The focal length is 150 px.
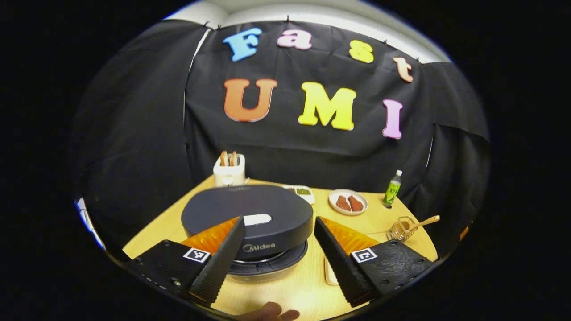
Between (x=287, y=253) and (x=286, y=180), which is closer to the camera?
(x=287, y=253)

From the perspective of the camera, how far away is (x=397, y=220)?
46.8cm

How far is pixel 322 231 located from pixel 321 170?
82.5 centimetres

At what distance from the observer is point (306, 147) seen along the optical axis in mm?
863

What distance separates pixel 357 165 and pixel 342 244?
3.037ft

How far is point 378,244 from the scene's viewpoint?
2.97 inches

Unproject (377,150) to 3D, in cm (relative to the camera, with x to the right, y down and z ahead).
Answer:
(62.4, -9.4, 82.4)

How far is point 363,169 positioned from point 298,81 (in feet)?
2.553

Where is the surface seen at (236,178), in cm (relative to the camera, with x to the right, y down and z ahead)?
(-20.2, 7.0, 56.1)

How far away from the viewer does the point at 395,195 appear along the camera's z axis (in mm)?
552

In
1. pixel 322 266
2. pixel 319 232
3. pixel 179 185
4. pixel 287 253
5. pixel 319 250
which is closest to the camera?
pixel 319 232

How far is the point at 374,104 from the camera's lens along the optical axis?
0.710 m

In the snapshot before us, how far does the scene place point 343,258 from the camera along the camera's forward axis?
69 millimetres

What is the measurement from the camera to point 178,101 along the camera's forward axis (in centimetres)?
65.4

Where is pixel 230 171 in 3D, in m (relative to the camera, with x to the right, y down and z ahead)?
(-0.224, 0.039, 0.552)

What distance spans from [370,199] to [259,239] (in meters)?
0.744

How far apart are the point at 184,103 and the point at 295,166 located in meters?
0.923

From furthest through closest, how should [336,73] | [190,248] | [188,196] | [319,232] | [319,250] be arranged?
[336,73], [188,196], [319,250], [319,232], [190,248]

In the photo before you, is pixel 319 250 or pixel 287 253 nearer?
pixel 287 253

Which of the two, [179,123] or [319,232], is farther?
[179,123]

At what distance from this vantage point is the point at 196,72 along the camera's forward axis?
63.7 centimetres

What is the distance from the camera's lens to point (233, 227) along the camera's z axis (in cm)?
12.0

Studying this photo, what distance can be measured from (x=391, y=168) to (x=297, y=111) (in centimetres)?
79.2
